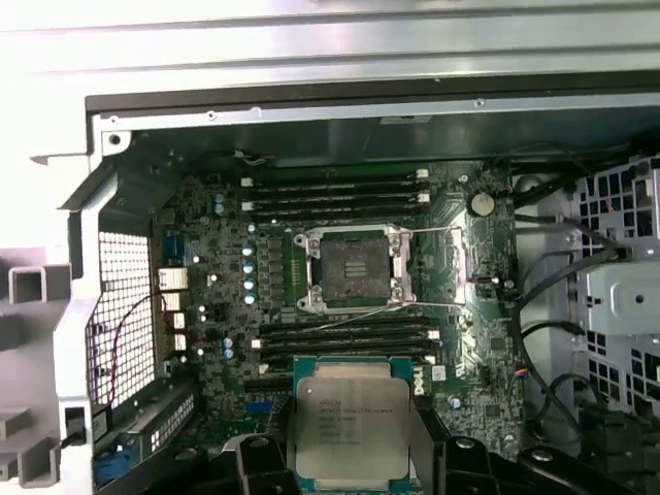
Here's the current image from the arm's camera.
[request] i need the depth for the spot at pixel 632,305
(in inches) Use a full sentence.
[reply] The camera is separated from the spot at pixel 632,305 by 11.0in.
[request] i need the depth for the cpu @ 351,427
(in inches) Use a full sentence.
[reply] The camera is separated from the cpu @ 351,427 by 6.1in.
[request] i need the depth for the socket @ 353,266
(in inches) Use a full sentence.
[reply] The camera is separated from the socket @ 353,266 by 14.1in.
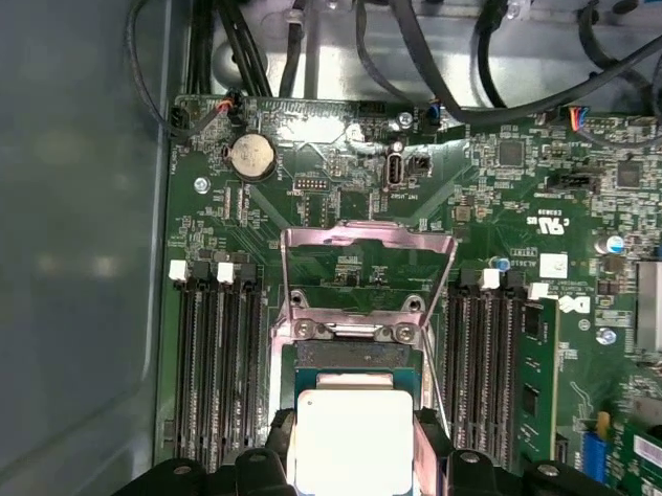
[request] i need the depth for the open socket @ 353,356
(in inches) Use a full sentence.
[reply] The camera is separated from the open socket @ 353,356 by 6.5in.
[request] i need the depth for the spot at pixel 502,420
(in inches) Use a full sentence.
[reply] The camera is separated from the spot at pixel 502,420 by 7.6in.
[request] i need the depth for the spot at pixel 83,279
(in inches) Use a full sentence.
[reply] The camera is separated from the spot at pixel 83,279 by 5.3in.
